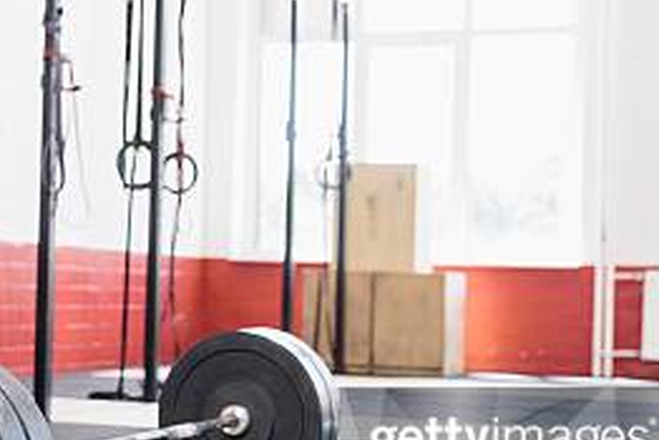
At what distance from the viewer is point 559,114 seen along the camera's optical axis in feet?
34.0

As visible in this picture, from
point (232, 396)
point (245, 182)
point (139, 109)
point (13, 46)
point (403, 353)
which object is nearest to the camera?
point (232, 396)

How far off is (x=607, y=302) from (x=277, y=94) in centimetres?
311

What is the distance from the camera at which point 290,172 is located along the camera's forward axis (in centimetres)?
778

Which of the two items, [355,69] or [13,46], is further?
[355,69]

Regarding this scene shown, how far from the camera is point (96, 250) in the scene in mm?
8970

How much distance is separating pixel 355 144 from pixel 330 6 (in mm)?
1119

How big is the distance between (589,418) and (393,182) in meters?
3.32

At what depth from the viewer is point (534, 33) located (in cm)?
1049

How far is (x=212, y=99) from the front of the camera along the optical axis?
11127 millimetres

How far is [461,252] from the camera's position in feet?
34.4

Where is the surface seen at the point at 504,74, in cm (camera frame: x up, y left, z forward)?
(107, -128, 1051)

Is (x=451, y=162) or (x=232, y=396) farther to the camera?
(x=451, y=162)

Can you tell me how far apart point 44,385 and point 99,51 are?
4756 millimetres

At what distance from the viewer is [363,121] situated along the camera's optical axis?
1088 cm

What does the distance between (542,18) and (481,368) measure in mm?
2612

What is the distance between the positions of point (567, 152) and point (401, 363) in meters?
2.17

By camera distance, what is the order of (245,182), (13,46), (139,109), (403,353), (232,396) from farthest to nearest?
1. (245,182)
2. (403,353)
3. (13,46)
4. (139,109)
5. (232,396)

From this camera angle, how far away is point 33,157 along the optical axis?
26.7 ft

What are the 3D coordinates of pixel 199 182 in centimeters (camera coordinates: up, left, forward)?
(30, 103, 1098)

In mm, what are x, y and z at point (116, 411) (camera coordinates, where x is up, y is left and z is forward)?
(-847, 940, 6064)

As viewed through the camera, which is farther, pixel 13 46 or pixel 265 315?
pixel 265 315

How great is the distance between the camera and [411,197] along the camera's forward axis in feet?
31.3
